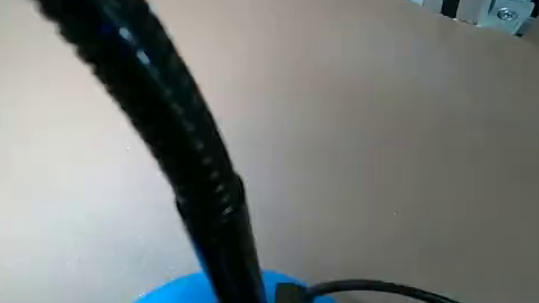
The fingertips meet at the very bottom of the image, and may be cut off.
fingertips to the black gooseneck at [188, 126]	11.4 centimeters
